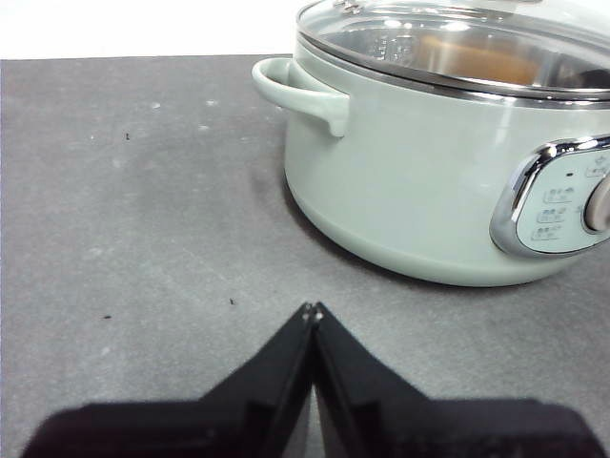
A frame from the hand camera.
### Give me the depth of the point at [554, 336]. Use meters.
0.267 m

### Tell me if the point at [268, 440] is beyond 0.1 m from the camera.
nope

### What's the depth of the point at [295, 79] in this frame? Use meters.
0.268 m

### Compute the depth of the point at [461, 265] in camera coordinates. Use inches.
10.1 in

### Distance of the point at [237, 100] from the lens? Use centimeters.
53.2 cm

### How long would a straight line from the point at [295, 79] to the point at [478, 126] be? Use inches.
4.6 in

